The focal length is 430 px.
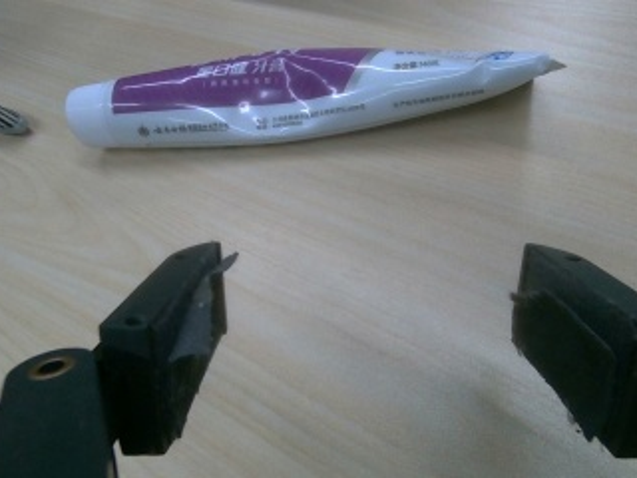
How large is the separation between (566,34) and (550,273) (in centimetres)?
17.1

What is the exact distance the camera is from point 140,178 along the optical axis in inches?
7.76

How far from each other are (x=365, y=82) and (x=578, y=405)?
0.130 m

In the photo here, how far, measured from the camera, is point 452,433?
0.122 metres

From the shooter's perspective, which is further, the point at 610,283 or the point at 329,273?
the point at 329,273

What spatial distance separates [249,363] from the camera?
5.63 inches

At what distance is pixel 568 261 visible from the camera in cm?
8.1

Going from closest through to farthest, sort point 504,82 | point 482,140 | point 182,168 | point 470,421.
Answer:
point 470,421, point 504,82, point 482,140, point 182,168

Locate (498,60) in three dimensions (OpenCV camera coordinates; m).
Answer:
(0.064, -0.064, 0.152)

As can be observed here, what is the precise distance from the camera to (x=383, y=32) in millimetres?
223

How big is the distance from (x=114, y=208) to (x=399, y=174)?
12.3 centimetres

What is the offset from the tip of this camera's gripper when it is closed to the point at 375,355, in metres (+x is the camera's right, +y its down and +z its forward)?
(0.006, 0.030, 0.025)

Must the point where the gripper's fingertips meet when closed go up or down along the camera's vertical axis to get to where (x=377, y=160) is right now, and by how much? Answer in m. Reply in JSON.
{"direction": "up", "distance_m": 0.039}

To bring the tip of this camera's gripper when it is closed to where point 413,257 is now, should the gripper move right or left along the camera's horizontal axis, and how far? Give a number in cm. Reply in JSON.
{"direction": "right", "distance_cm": 2.2}

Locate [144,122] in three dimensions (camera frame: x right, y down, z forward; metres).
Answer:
(-0.073, -0.049, 0.184)

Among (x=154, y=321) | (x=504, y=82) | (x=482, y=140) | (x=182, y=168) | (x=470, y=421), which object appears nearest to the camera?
(x=154, y=321)

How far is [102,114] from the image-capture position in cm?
18.5

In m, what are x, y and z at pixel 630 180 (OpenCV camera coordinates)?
(0.113, -0.021, 0.153)

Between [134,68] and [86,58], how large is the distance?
0.038 metres

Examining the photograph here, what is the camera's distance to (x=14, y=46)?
0.913ft

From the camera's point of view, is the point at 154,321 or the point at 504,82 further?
the point at 504,82

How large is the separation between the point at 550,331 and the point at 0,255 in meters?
0.208

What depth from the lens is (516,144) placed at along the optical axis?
0.560 ft

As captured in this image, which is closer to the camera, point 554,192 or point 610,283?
point 610,283

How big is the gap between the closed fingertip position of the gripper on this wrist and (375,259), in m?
0.044

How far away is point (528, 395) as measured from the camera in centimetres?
12.3

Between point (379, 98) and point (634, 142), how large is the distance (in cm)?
9.9
